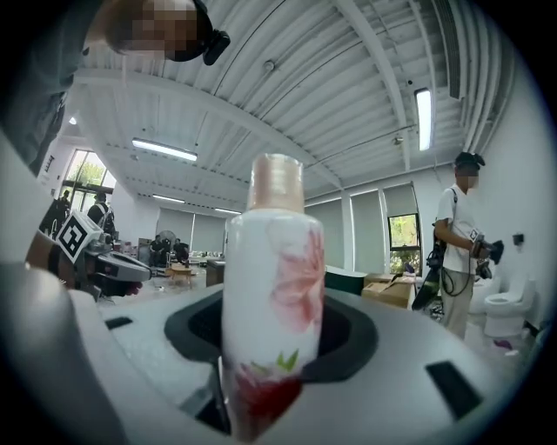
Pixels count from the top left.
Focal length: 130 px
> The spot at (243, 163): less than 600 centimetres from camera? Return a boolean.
true
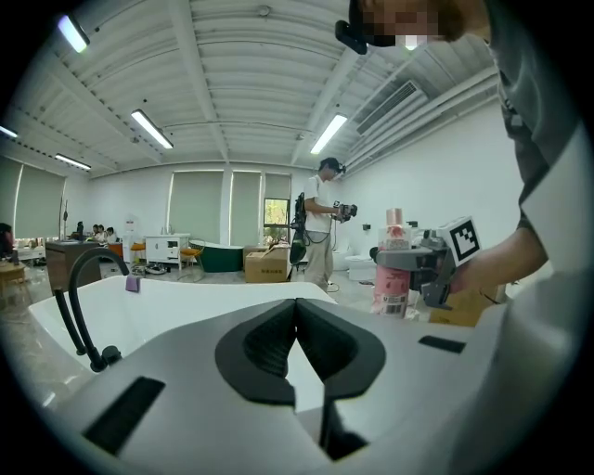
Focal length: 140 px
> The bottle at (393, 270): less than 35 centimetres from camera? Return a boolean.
true
